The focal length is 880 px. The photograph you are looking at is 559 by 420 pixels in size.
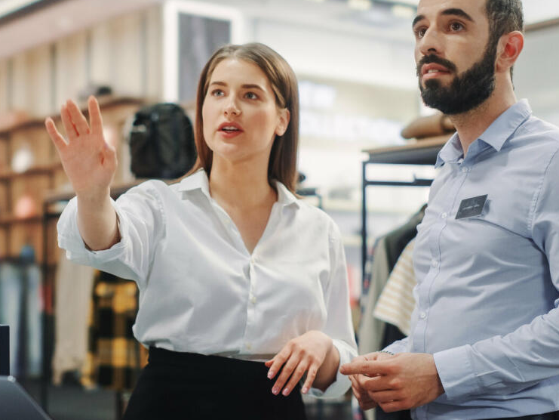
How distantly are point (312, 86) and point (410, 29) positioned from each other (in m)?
1.42

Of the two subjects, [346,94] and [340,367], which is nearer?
[340,367]

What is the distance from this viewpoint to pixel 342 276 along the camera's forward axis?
2.07 m

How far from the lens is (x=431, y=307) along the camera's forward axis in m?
1.73

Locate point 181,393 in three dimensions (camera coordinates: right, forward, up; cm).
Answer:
(-20, 182, -38)

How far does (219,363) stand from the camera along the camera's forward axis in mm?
1824

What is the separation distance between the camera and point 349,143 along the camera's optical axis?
29.1 feet

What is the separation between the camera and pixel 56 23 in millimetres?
9014

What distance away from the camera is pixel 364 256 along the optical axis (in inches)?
138

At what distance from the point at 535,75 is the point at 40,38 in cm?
736

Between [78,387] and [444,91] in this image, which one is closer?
[444,91]

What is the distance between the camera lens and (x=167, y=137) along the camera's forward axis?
4.14m

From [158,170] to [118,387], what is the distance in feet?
4.21

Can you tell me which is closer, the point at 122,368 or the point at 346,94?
the point at 122,368

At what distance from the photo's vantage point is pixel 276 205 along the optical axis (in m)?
2.05

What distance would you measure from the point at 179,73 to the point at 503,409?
669 centimetres

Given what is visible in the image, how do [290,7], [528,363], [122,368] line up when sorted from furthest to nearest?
[290,7], [122,368], [528,363]

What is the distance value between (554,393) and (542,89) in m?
2.03

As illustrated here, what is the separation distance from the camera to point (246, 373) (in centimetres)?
182

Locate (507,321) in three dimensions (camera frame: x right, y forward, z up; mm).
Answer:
(413, 1615, -202)

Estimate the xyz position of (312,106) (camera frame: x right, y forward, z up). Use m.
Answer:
(0.32, 8.59, 1.01)

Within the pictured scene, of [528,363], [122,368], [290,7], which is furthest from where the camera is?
[290,7]

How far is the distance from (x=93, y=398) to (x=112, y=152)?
766cm
